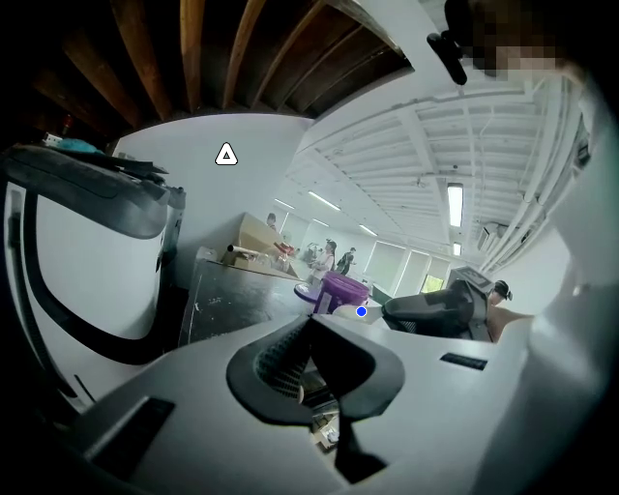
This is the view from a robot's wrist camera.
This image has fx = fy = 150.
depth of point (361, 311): 0.6 feet
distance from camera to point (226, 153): 3.8 feet
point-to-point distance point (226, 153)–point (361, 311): 5.3 feet
